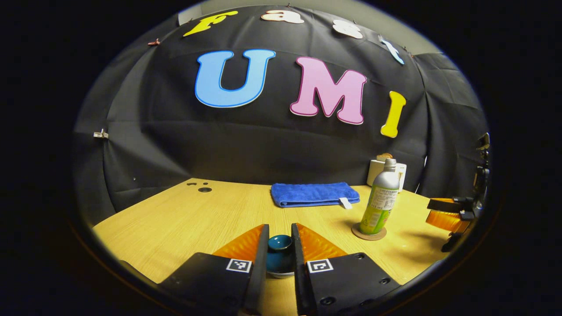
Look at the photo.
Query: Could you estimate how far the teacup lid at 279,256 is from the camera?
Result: around 9.5 centimetres
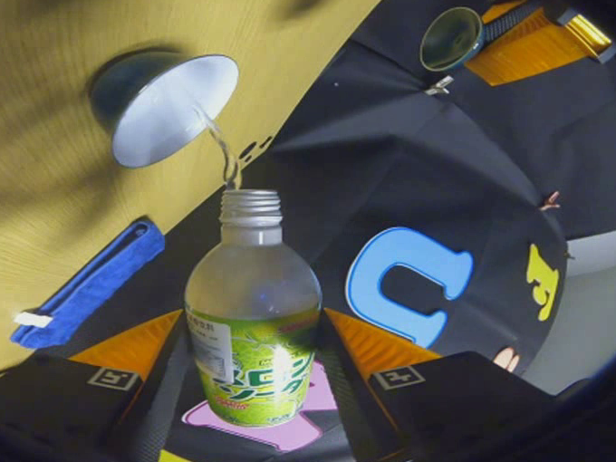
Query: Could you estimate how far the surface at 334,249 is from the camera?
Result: around 59.4 centimetres
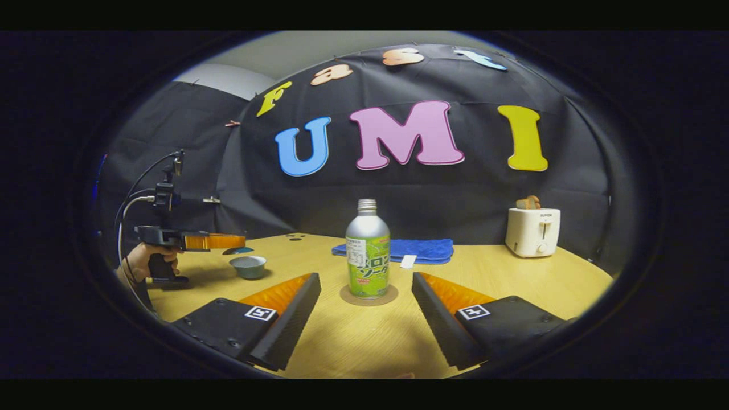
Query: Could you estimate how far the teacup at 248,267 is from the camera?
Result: around 26.9 centimetres
